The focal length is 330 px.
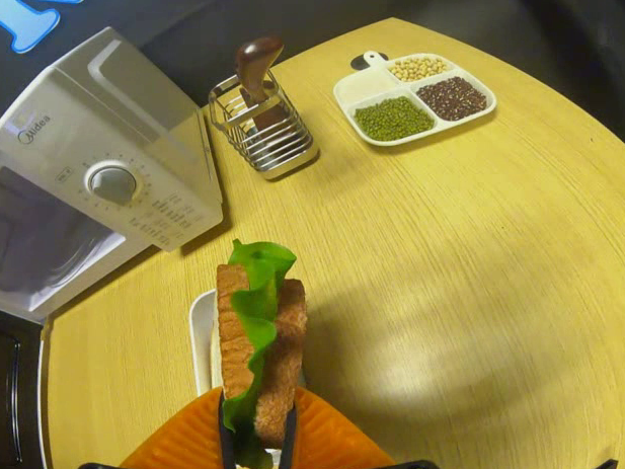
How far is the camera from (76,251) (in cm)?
36.0

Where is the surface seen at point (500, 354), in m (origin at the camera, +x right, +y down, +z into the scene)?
(0.132, 0.086, 0.178)

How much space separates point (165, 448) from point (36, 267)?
1.506 feet

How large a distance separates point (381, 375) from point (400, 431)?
4.9cm

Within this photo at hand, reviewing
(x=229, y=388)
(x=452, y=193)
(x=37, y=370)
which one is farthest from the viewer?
(x=37, y=370)

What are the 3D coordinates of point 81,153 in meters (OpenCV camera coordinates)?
(-0.175, -0.076, 0.197)

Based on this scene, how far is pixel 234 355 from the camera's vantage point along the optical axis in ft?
0.366

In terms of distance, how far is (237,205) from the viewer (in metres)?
0.349

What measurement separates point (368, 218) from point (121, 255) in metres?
0.299

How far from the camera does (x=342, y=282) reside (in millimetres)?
255

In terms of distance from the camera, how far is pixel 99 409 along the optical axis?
27.3 cm

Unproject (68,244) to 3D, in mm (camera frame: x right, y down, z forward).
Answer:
(-329, 11, 349)

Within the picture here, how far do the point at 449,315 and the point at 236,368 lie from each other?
16.0cm

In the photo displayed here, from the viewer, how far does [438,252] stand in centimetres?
23.6

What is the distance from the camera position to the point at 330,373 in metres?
0.218

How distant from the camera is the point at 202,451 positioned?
74mm

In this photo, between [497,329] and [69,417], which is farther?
[69,417]

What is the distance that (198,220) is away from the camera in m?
0.306

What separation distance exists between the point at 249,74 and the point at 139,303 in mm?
309

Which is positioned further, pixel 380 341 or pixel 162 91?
pixel 162 91

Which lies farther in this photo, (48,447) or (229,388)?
(48,447)

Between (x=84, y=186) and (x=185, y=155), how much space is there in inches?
4.49

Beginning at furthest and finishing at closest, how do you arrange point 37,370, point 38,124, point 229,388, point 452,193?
point 37,370 > point 452,193 > point 38,124 > point 229,388
